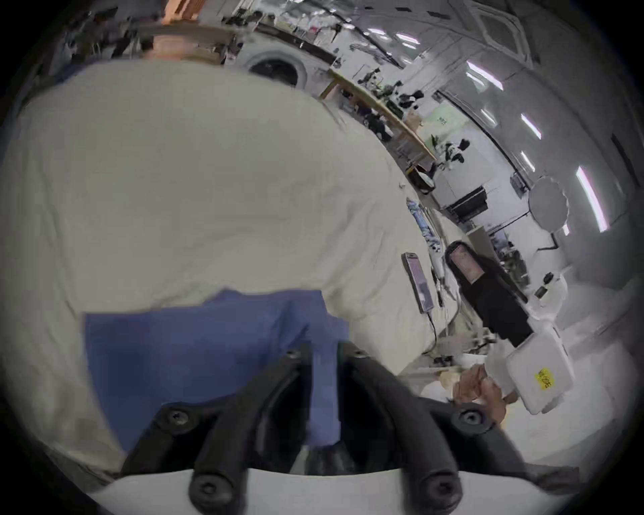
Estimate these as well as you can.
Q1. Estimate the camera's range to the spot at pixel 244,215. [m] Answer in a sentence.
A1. The spot at pixel 244,215 sits 0.235 meters from the camera.

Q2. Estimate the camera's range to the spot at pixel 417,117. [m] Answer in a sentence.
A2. The spot at pixel 417,117 sits 1.798 meters from the camera.

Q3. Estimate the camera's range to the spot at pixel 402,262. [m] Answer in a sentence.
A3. The spot at pixel 402,262 sits 0.446 meters from the camera.

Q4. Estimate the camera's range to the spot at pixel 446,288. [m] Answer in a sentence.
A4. The spot at pixel 446,288 sits 0.557 meters from the camera.

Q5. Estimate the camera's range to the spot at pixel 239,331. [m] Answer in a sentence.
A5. The spot at pixel 239,331 sits 0.158 meters from the camera.

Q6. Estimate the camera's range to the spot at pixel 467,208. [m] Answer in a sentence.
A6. The spot at pixel 467,208 sits 4.752 meters from the camera.

